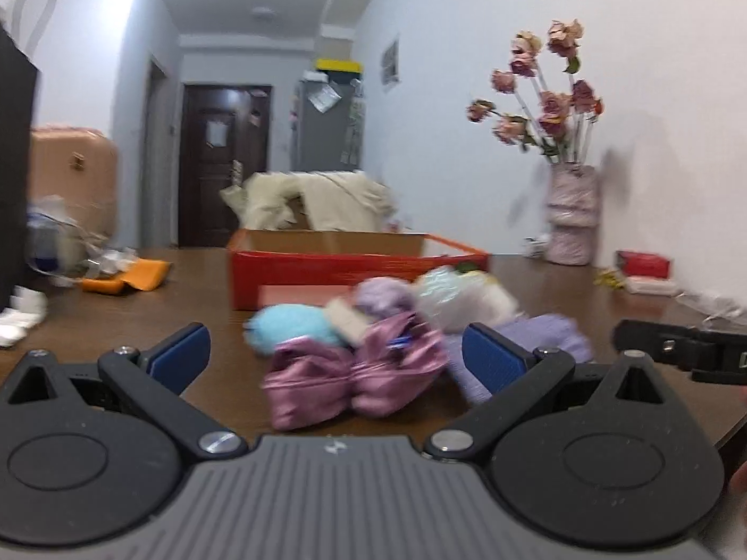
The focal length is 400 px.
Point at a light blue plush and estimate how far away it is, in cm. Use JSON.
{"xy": [278, 324], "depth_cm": 31.9}
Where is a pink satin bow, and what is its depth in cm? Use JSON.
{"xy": [313, 381], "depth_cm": 22.8}
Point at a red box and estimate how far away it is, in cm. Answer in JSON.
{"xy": [263, 259], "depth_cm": 44.1}
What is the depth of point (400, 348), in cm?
24.9
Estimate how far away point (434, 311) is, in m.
0.306
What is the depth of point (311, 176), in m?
1.413
